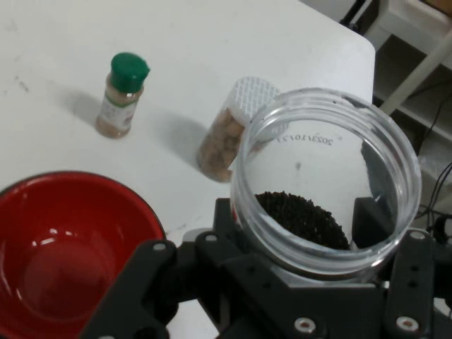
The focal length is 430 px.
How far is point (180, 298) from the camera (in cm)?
14.1
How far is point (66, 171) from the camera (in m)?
0.38
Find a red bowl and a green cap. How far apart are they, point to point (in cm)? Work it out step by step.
Red bowl: at (73, 226), depth ≈ 40.0 cm
Green cap: at (131, 70), depth ≈ 41.7 cm
Offset in the image plane ≈ 15.8 cm
Depth offset = 41.7 − 40.0 = 1.7 cm
Distance = √(offset in the image plane² + depth offset²) = √(15.8² + 1.7²) = 15.9 cm
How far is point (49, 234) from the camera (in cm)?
39.1
